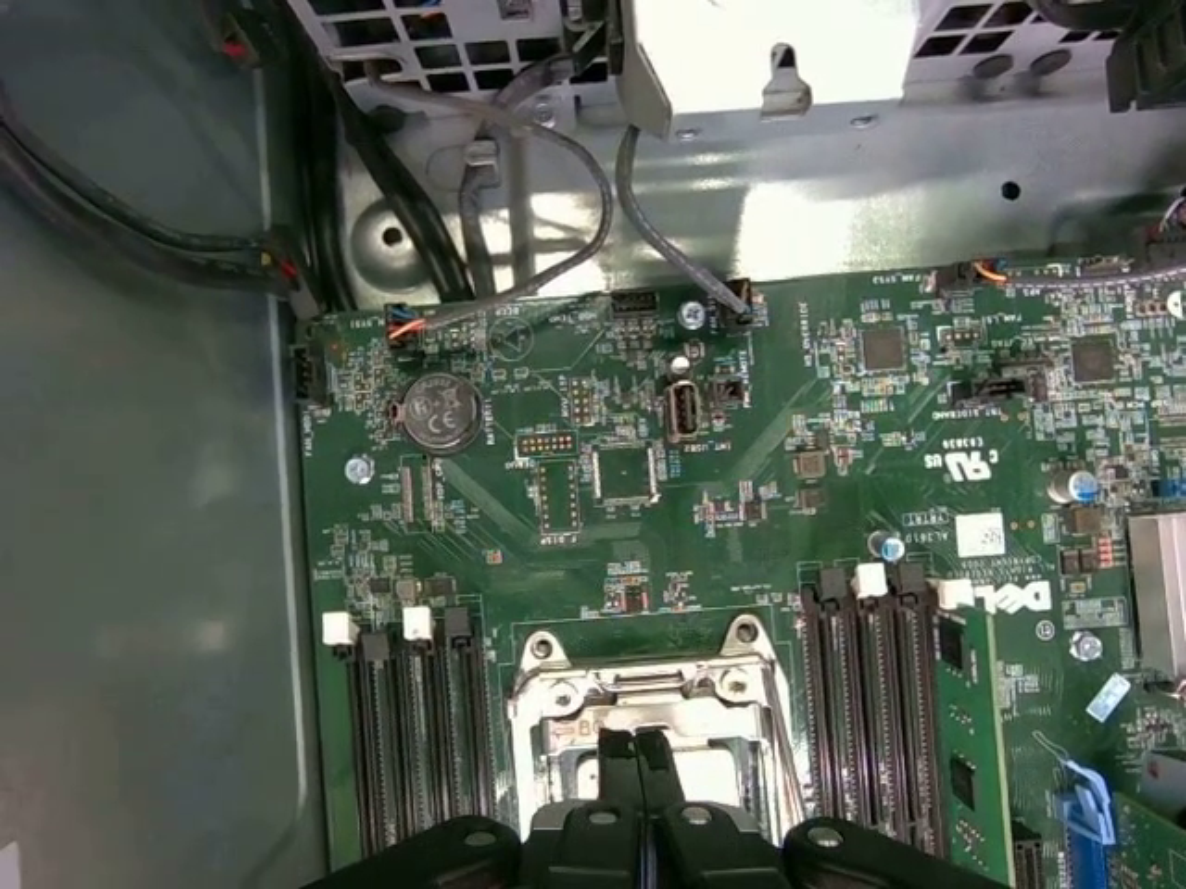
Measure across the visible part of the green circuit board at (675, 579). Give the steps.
True size ≈ 22.6 cm
Endpoints: (310, 579), (1129, 579)
Apparent size = 1129 - 310 = 819 px
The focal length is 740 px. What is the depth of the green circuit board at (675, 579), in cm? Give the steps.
Distance = focal length × true size / apparent size = 740 × 22.6 / 819 = 20.4 cm
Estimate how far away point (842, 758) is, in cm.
19.6
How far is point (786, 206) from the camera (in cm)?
21.8
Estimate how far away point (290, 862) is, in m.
0.183
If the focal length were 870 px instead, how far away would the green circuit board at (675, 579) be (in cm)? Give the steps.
Distance = focal length × true size / apparent size = 870 × 22.6 / 819 = 24.0 cm
